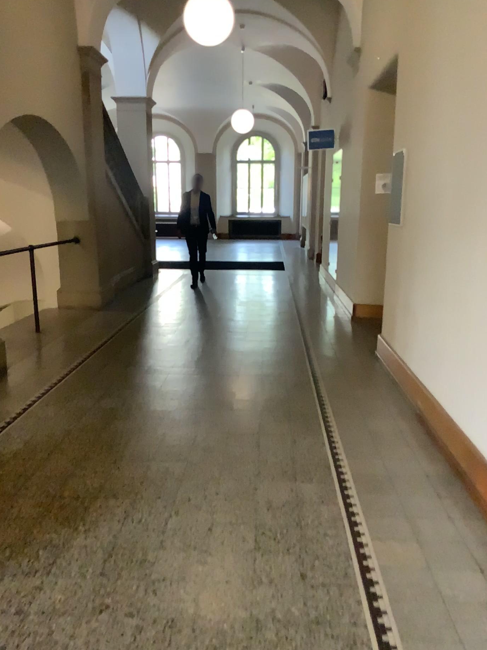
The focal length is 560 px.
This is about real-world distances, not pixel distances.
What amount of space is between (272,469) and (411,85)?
3122mm

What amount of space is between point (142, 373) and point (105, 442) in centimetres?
140

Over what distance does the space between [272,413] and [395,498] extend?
1.28 m

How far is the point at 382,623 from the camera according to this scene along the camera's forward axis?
1.99m

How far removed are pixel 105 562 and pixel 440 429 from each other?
203cm

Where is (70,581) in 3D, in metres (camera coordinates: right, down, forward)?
(-0.67, 0.99, 2.20)

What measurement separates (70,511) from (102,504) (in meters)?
0.15

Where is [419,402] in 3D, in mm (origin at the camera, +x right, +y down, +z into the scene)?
(1200, 528, 3860)

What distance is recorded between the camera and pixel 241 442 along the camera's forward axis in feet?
11.4

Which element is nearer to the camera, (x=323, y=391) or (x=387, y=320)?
(x=323, y=391)

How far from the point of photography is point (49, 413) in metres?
3.94

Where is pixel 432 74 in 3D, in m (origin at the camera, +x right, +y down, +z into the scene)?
(1.25, -1.65, 3.70)

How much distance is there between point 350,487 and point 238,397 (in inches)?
59.6

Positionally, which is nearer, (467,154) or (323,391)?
(467,154)

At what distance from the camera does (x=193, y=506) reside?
108 inches

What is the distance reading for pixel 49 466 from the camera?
3.15 m

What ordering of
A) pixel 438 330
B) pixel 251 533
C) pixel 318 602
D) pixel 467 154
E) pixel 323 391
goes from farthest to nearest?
pixel 323 391 > pixel 438 330 > pixel 467 154 > pixel 251 533 > pixel 318 602

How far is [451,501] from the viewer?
2.82 metres

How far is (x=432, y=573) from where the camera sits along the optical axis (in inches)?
89.3

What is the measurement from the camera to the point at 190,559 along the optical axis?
2342mm

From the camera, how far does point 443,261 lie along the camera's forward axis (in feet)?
11.3

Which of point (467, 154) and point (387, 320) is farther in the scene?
point (387, 320)

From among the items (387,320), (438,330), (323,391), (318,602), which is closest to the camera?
(318,602)
